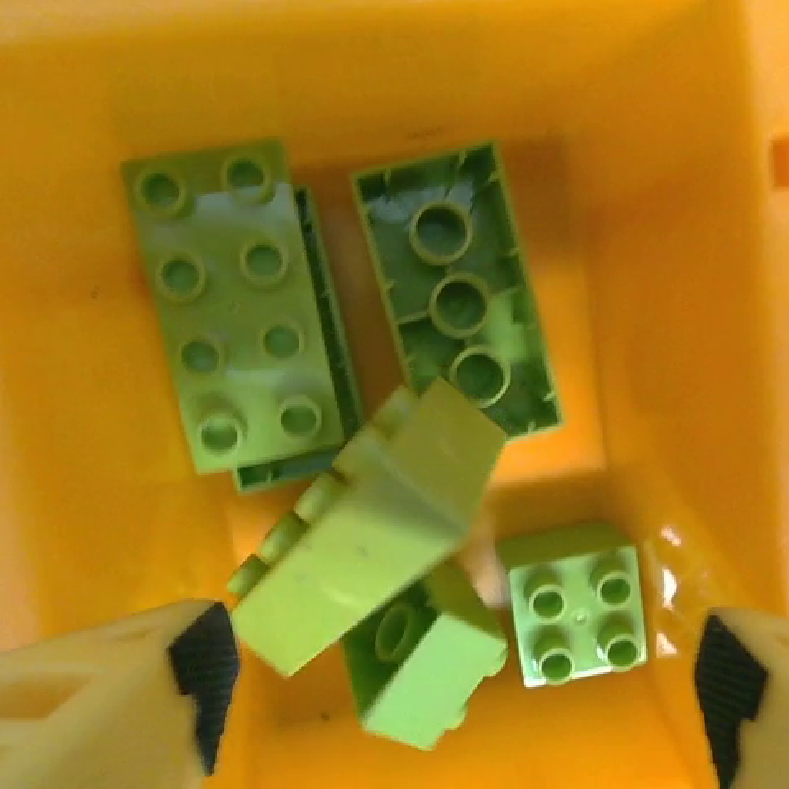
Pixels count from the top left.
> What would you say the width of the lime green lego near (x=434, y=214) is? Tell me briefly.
Close to 1.2 inches.
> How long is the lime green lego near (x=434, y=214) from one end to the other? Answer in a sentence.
It measures roughly 2.1 inches.
